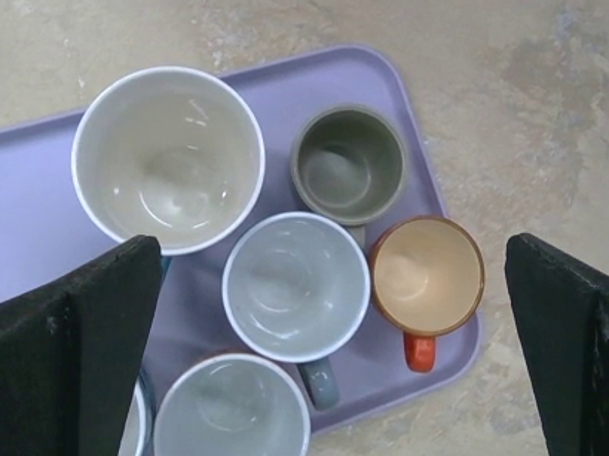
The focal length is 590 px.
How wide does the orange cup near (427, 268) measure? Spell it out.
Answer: sixty-four millimetres
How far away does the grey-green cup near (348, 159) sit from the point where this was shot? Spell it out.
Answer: three hundred sixty-five millimetres
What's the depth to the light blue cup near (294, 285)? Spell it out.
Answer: three hundred forty-seven millimetres
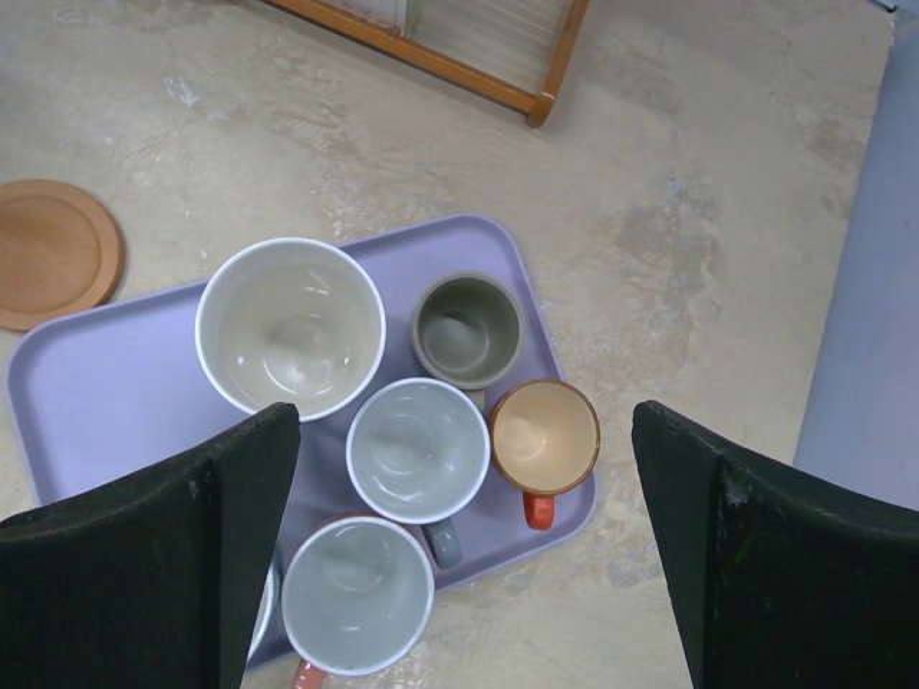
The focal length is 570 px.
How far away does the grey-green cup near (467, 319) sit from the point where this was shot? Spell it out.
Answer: three hundred sixty-two millimetres
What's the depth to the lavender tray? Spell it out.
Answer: three hundred twenty-three millimetres
